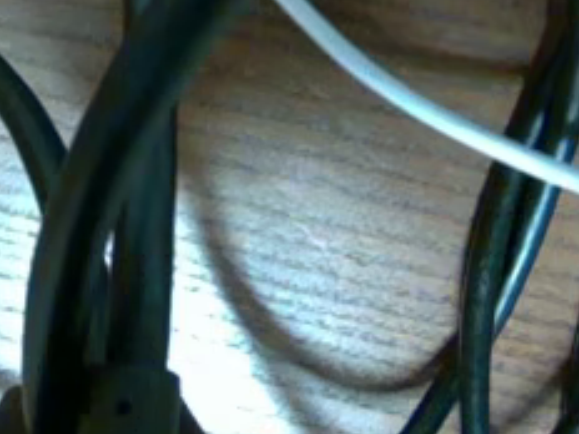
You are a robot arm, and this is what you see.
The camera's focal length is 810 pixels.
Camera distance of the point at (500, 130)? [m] Somewhere near 0.131 metres.
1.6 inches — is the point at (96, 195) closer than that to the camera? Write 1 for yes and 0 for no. 0
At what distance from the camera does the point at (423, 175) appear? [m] Estimated at 0.133 metres.
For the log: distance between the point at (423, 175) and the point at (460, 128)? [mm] It comes to 12 millimetres.
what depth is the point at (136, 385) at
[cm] 8.0 centimetres from the camera.
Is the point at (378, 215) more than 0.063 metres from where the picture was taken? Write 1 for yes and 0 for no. 1
